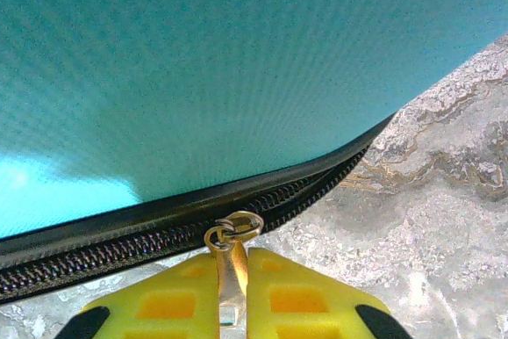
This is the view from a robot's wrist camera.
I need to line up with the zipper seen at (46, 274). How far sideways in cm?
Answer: left by 4.3 centimetres
